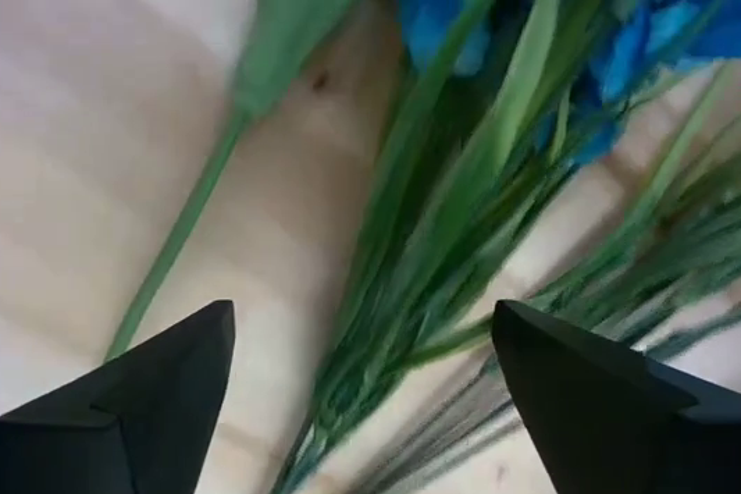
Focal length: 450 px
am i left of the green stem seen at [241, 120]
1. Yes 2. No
2
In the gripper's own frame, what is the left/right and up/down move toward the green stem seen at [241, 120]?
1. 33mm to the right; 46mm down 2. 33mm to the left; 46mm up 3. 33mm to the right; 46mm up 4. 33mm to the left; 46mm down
2
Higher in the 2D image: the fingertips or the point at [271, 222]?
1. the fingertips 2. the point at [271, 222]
2
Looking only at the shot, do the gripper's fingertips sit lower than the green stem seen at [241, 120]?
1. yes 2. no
1
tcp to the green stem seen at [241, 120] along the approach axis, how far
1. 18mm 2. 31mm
1
